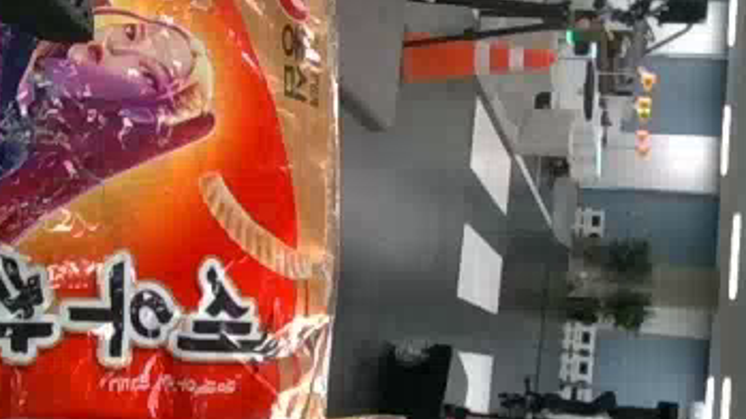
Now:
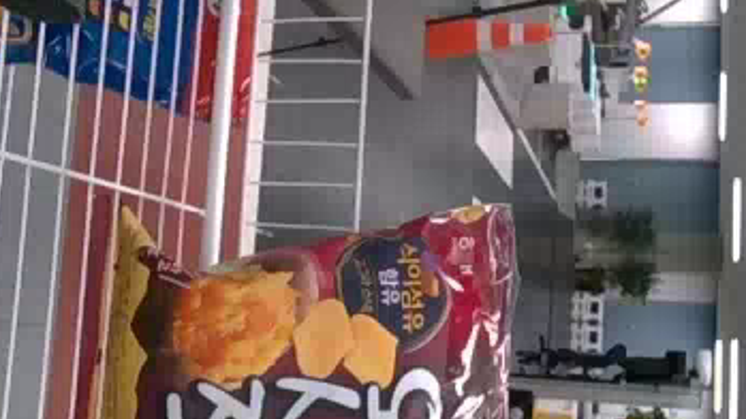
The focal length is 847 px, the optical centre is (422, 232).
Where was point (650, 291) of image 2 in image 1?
[644, 324]
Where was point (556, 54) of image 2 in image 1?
[559, 80]
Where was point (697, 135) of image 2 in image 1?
[698, 168]
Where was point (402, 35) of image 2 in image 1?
[369, 57]
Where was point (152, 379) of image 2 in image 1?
out of view
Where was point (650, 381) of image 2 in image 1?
out of view
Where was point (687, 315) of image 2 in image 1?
[679, 349]
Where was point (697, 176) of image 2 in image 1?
[696, 209]
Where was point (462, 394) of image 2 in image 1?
out of view
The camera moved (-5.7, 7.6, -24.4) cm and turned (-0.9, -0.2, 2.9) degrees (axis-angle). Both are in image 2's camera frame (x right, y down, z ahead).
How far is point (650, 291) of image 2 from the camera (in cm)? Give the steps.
Same point in image 1: (644, 324)
Lens distortion: small
With the camera's turn undone = (644, 324) rotated by (0.9, 0.2, -2.9) degrees = (651, 299)
Shift in y = 299 - 291 = 8 px, too small to triangulate
Depth ≈ 719.6 cm
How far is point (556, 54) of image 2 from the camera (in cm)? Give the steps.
Same point in image 1: (559, 80)
Lens distortion: small
With the camera's turn undone = (559, 80) rotated by (0.9, 0.2, -2.9) degrees = (554, 59)
Shift in y = 59 - 54 = 5 px, too small to triangulate
Depth ≈ 642.3 cm
